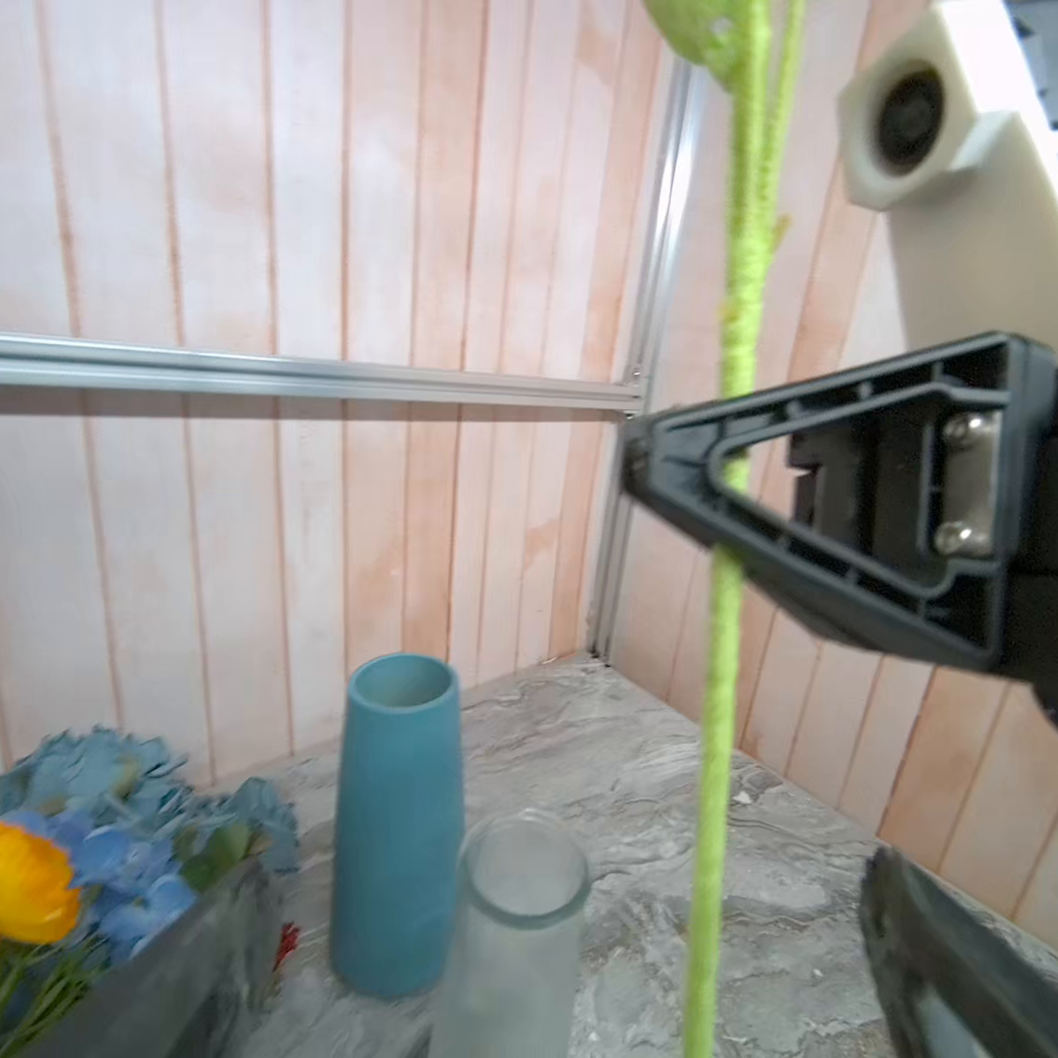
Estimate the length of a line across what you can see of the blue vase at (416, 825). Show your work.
Physical span ≈ 8.4 cm
Edges: (336, 822), (463, 828)
Span in pixels = sqrt((463 - 336)^2 + (828 - 822)^2) = 127 px
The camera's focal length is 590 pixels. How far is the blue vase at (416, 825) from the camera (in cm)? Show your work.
Distance = focal length * physical span / span in pixels = 590 * 8.4 / 127 = 39.0 cm
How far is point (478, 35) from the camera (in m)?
0.59
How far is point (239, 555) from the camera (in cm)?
57.1
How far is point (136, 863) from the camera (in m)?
0.33
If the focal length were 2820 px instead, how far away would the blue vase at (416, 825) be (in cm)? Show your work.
Distance = focal length * physical span / span in pixels = 2820 * 8.4 / 127 = 186.5 cm
